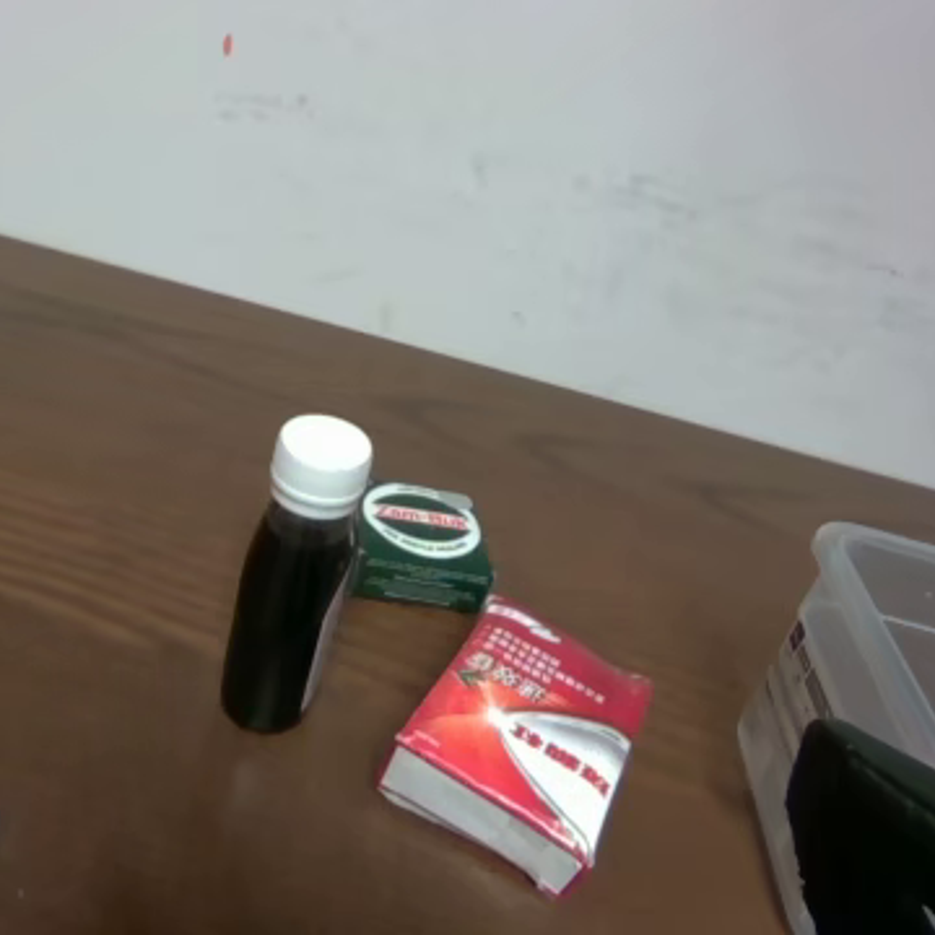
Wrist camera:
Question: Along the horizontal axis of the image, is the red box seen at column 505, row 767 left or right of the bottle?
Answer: right

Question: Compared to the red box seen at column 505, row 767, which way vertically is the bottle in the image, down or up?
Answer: up

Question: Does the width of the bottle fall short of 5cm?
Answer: yes

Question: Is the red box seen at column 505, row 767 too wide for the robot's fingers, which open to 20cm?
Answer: no

